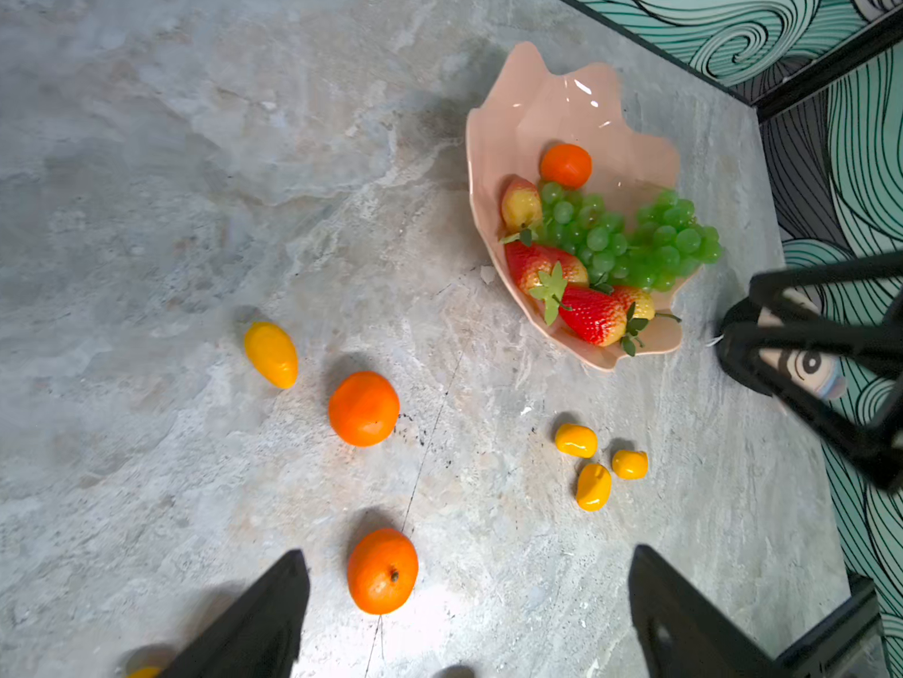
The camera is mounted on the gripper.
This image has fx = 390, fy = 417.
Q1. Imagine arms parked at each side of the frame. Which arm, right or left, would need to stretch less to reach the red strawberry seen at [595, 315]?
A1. right

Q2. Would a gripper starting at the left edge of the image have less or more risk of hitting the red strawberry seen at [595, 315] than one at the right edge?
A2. less

